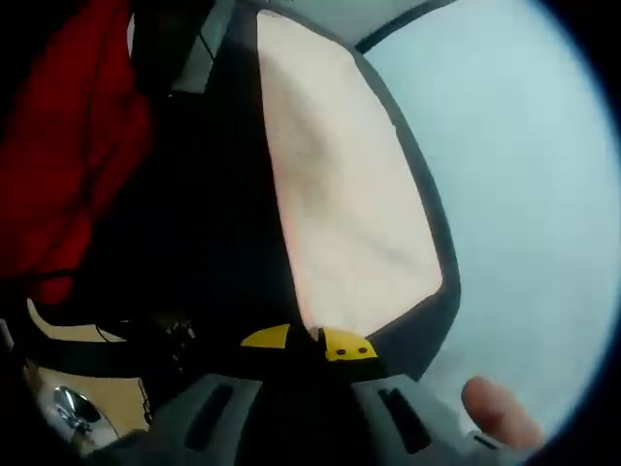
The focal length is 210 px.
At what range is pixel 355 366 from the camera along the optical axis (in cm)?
7.3

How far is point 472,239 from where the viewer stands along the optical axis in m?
0.497

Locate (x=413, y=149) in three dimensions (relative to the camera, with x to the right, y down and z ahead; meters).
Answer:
(0.326, -0.261, 0.542)

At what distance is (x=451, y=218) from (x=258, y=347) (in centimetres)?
69.1

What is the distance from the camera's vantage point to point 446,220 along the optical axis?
564 mm

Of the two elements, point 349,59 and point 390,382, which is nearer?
point 390,382

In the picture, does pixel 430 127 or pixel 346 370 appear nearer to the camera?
pixel 346 370

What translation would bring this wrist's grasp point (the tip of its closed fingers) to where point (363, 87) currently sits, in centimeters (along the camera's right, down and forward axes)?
(12.3, -41.4, 27.6)

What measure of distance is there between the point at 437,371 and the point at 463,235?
502 mm

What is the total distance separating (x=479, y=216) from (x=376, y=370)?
2.161 ft

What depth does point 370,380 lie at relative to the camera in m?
0.063

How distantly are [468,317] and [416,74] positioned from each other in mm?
954

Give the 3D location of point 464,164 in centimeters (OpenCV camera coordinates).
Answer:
(51.5, -22.7, 51.1)

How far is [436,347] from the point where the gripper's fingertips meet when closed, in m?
0.346

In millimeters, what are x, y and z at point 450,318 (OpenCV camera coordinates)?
(362, 220, 400)

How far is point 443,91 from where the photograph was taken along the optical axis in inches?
20.31

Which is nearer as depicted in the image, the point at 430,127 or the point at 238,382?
the point at 238,382

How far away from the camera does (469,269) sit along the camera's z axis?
49.8 centimetres

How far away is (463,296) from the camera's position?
50.1 centimetres

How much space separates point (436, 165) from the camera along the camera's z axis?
59.6 cm

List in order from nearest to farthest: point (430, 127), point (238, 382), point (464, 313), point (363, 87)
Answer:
point (238, 382), point (363, 87), point (464, 313), point (430, 127)

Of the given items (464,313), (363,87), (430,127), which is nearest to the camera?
(363,87)

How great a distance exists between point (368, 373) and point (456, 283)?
59.7 centimetres

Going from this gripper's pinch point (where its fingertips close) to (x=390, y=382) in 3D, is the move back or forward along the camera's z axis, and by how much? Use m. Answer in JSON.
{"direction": "back", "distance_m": 0.071}

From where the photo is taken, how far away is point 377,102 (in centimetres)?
42.5

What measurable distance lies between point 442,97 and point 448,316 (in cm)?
74.9

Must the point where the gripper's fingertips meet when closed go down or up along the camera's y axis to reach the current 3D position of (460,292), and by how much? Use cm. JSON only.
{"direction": "down", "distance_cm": 13.6}
